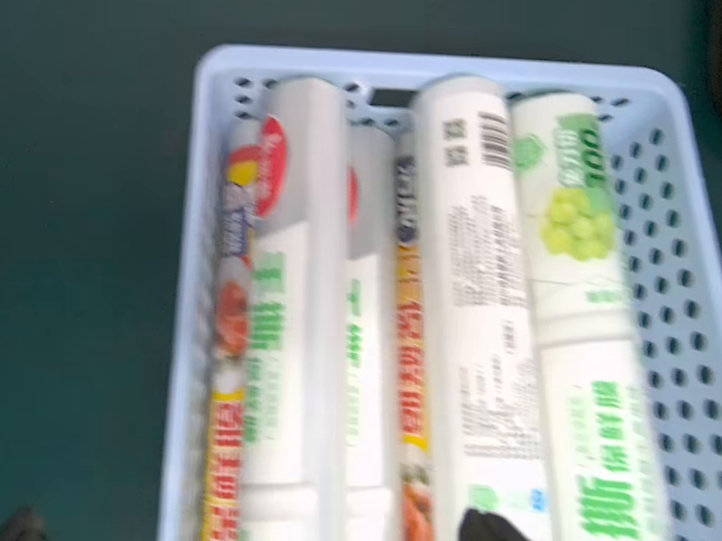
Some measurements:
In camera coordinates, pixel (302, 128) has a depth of 10 inches.
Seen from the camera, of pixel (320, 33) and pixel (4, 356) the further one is pixel (320, 33).
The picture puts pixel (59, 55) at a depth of 13 inches.
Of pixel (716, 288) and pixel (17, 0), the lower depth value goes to pixel (716, 288).
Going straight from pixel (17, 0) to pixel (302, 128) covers 10 inches.
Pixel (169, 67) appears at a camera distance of 14 inches.
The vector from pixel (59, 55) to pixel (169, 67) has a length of 3 inches.
